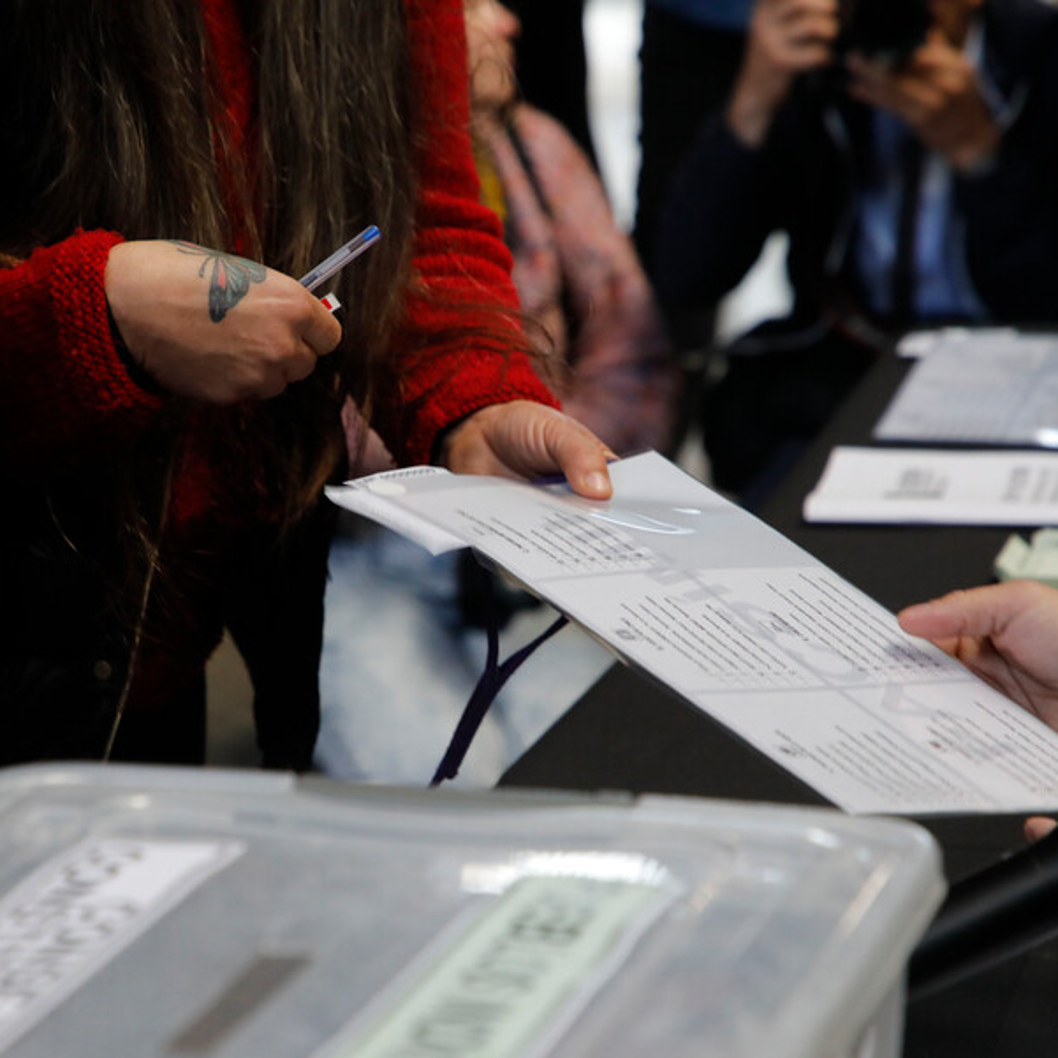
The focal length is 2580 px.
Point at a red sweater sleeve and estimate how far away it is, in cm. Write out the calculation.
Position in the image: (41, 360)
Endpoints: (20, 264), (67, 465)
Apparent size = √((67 − 20)² + (465 − 264)²) = 206 px
Actual size ≈ 11.5 cm
Distance = focal length × actual size ÷ apparent size = 2580 × 11.5 ÷ 206 = 144.0 cm
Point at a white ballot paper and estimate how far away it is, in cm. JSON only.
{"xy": [757, 639], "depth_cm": 131.6}
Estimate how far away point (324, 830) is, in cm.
102.2
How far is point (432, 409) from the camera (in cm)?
165.2
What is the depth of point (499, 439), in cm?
159.5
